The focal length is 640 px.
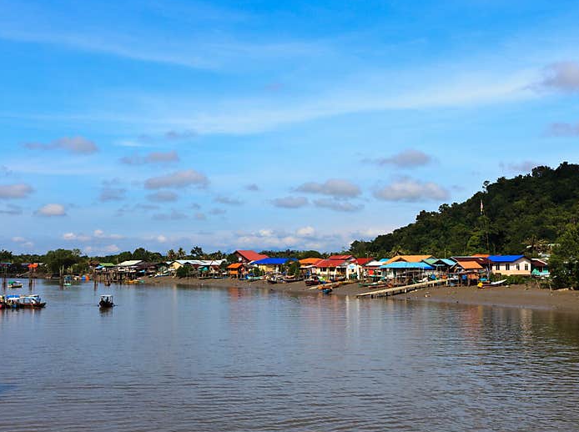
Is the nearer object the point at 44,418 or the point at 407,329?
the point at 44,418

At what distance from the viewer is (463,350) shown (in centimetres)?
3669

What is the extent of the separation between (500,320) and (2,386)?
4119 cm

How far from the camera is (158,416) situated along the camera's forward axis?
71.8 ft

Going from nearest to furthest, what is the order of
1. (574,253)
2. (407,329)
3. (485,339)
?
(485,339) < (407,329) < (574,253)

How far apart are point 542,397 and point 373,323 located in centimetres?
3106

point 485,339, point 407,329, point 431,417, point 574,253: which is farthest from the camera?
point 574,253

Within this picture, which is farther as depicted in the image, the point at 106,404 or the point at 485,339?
the point at 485,339

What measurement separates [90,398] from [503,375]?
17912mm

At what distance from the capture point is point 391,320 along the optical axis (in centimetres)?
5688

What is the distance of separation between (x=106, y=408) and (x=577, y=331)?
113ft

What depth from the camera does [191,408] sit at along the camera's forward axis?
2316cm

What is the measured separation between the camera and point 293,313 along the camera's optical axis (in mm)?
65787

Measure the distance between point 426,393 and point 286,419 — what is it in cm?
676

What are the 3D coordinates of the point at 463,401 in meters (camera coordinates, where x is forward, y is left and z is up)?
(23.74, -6.53, -6.97)

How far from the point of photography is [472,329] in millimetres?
48015

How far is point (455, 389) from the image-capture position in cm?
2584

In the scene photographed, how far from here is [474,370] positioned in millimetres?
30207

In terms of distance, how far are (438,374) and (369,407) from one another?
24.3ft

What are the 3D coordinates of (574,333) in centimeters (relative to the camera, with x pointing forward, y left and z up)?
(4373, -1976, -813)

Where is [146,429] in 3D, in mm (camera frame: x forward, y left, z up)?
(20185, 4496, -6736)

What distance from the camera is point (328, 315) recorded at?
63.4 m

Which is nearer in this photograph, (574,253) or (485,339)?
(485,339)
